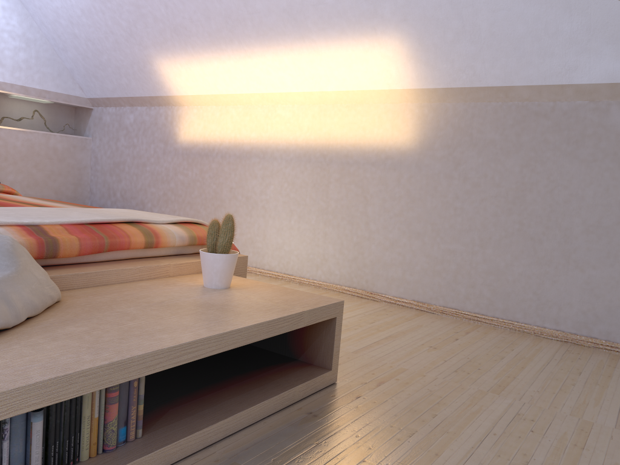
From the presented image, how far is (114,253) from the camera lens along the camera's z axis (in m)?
2.01

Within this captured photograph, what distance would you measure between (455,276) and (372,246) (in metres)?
0.56

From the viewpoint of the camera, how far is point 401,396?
6.15 feet

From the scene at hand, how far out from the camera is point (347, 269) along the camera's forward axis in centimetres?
354

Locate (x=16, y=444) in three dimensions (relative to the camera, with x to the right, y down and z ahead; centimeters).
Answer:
(-58, 42, 107)

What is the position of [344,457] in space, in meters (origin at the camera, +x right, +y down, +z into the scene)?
(0.09, 0.60, 1.43)

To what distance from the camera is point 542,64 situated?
106 inches

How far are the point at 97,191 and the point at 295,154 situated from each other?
231 cm

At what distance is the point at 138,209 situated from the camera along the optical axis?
4711mm

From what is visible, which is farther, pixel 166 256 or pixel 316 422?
pixel 166 256

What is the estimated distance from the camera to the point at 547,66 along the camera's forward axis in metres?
2.68

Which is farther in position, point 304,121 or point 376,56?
point 304,121

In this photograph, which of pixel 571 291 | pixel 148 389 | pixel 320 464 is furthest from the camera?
pixel 571 291

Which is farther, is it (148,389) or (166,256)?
(166,256)

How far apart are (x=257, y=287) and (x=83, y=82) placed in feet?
12.0

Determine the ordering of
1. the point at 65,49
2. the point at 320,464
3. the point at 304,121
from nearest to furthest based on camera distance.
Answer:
the point at 320,464 → the point at 304,121 → the point at 65,49

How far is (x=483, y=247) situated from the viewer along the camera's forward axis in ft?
9.94

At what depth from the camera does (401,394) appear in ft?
6.22

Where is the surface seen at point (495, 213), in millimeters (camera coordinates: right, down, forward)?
(1032, -106, 2985)

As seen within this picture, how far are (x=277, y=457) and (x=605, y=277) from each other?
2.06 m

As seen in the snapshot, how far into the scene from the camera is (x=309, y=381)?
1801 millimetres

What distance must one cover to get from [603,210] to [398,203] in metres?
1.12

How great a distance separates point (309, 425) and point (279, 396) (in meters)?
0.13
